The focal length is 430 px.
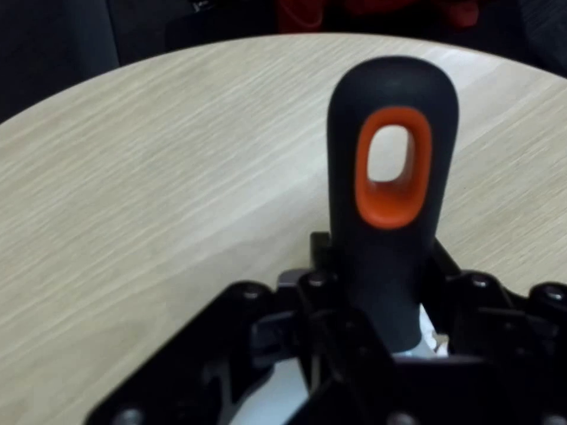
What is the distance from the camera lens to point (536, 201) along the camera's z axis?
0.31m

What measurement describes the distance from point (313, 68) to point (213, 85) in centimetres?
7.4

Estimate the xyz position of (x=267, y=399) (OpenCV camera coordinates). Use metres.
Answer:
(-0.012, 0.137, 0.316)

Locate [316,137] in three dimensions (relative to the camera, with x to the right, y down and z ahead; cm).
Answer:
(2.4, -5.4, 31.6)

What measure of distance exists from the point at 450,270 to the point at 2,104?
3.989ft

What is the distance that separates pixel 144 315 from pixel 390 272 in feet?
0.77

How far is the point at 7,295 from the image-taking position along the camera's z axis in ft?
1.06

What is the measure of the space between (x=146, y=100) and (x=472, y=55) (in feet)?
0.78

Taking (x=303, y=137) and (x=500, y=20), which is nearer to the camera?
(x=303, y=137)

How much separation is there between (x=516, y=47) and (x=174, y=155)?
0.48m

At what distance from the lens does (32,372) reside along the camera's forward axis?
12.73 inches

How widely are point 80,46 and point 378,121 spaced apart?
41.4 centimetres

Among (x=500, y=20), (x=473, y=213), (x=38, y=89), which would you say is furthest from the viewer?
(x=38, y=89)

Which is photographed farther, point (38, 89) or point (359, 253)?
point (38, 89)

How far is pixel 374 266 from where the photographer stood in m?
0.14

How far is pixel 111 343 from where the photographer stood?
321mm

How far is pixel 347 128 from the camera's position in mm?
114

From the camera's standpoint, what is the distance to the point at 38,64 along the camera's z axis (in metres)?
1.06

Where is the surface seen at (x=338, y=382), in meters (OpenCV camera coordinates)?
(0.011, 0.033, 0.085)

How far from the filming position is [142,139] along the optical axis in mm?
321

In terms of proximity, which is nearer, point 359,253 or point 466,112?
point 359,253

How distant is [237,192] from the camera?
31.8 centimetres

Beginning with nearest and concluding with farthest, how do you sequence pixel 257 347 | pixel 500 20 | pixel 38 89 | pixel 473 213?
pixel 257 347, pixel 473 213, pixel 500 20, pixel 38 89
